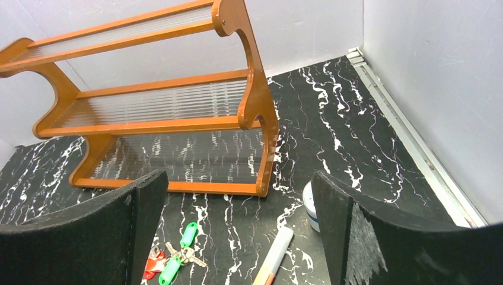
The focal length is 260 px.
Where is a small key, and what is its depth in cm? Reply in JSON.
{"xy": [187, 252], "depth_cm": 44.3}
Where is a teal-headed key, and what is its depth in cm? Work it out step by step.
Location: (191, 230)
Edge pixels: (184, 247), (194, 222)
Apparent size = sqrt((194 - 184)^2 + (247 - 222)^2) = 27 px
Actual size: about 4.7 cm
Distance = focal length * actual size / apparent size = 260 * 4.7 / 27 = 45.3 cm
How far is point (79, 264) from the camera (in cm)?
7.1
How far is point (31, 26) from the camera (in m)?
0.622
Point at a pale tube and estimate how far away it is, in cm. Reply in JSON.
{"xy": [271, 263], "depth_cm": 38.3}
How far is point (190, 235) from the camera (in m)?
0.463
